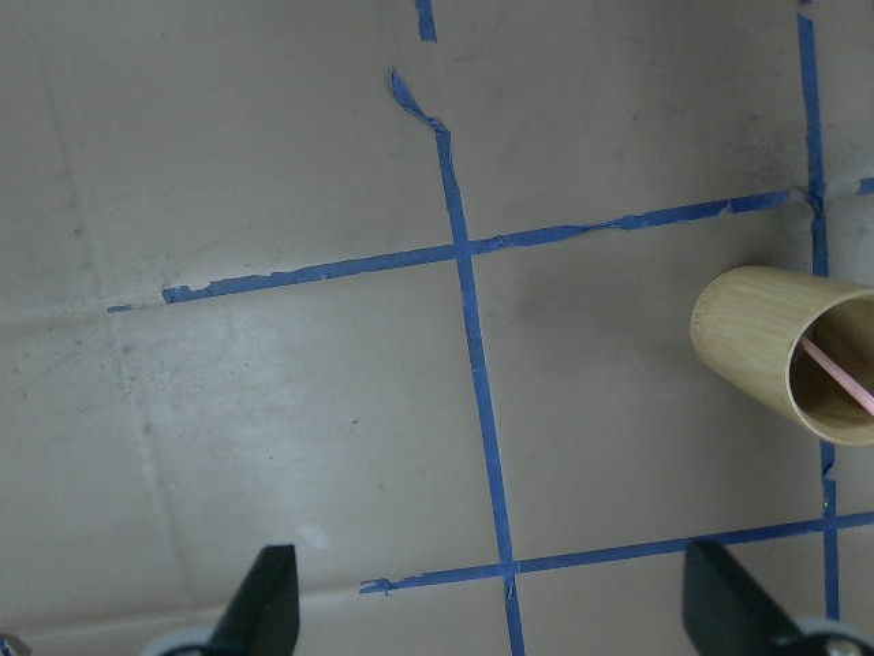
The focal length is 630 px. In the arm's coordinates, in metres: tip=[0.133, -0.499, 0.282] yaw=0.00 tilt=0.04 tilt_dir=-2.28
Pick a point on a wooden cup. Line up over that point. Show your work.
Wooden cup: pixel (765, 343)
Spot straight below the gripper: (469, 360)
Offset right in the picture: about 0.153 m
Offset up in the picture: about 0.026 m
Picture right, in the arm's axes = (cos(yaw), sin(yaw)) = (cos(0.00), sin(0.00)) = (1.000, 0.000)
Picture up, in the arm's axes = (-sin(yaw), cos(yaw)) = (0.000, 1.000)
Move = offset right * picture right + offset up * picture up = 0.153 * (1.000, 0.000) + 0.026 * (0.000, 1.000) = (0.153, 0.026) m
Target = tip + move = (0.133, -0.499) + (0.153, 0.026) = (0.286, -0.473) m
Length of the move = sqrt(0.153^2 + 0.026^2) = 0.155 m
Lined up before the move (within 0.02 m)? 0.155 >= 0.02, so no
